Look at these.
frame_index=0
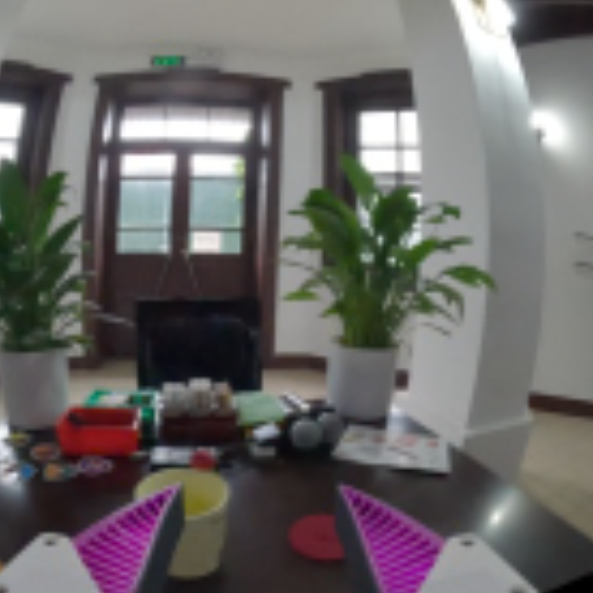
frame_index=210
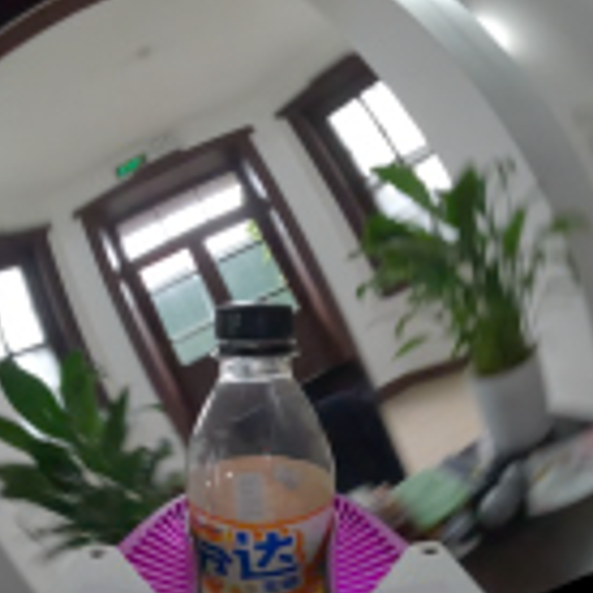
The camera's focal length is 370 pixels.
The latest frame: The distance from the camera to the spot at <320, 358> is 378 cm.
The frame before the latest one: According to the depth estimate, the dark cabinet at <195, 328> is 114 cm from the camera.
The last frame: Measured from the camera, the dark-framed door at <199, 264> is 388 cm away.
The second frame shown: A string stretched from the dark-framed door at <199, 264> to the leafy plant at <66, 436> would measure 350 cm.
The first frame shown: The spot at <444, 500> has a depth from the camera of 46 cm.
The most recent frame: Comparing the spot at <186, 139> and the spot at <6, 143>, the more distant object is the spot at <186, 139>.
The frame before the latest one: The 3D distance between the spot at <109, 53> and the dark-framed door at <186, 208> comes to 207 cm.
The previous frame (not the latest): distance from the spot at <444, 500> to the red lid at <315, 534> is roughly 21 cm
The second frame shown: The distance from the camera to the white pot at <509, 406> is 55 cm.
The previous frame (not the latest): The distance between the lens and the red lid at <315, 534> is 39 cm.
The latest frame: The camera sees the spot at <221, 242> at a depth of 393 cm.
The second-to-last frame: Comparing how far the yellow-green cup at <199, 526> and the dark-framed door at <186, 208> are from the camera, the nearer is the yellow-green cup.
